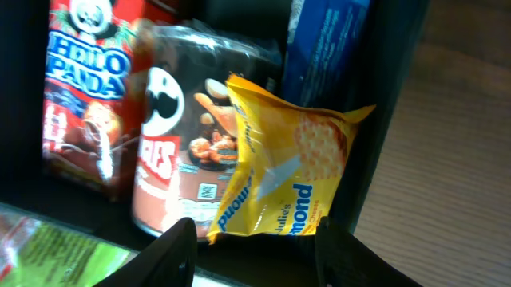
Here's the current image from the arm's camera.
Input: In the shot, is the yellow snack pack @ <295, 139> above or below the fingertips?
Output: above
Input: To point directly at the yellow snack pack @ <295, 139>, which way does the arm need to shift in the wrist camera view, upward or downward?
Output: up
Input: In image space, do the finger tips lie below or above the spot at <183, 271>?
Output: above
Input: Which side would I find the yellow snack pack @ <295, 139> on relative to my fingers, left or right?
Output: right
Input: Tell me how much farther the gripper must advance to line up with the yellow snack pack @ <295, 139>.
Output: 1.1 inches
